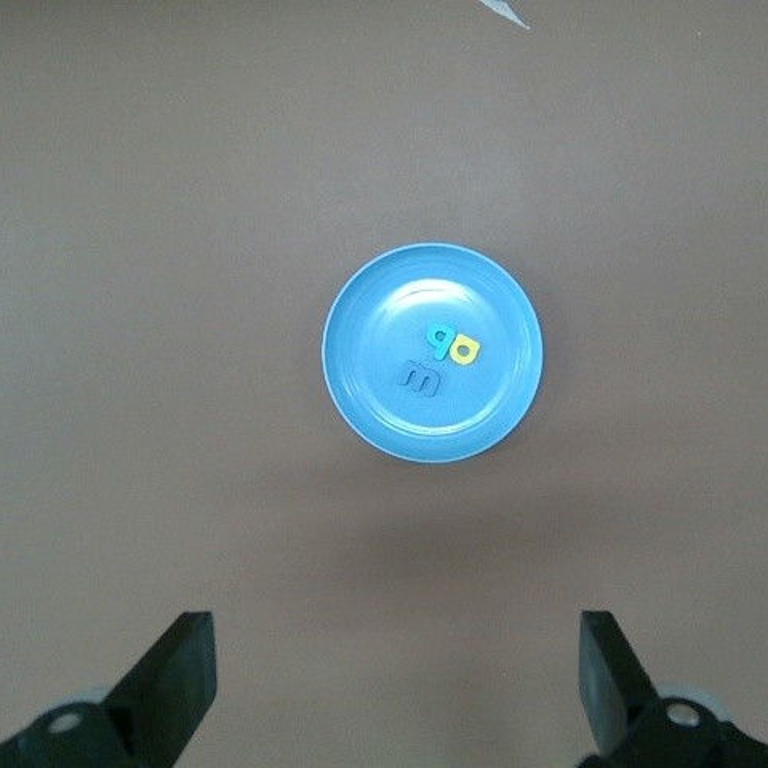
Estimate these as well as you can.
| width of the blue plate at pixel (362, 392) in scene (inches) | 7.8 |
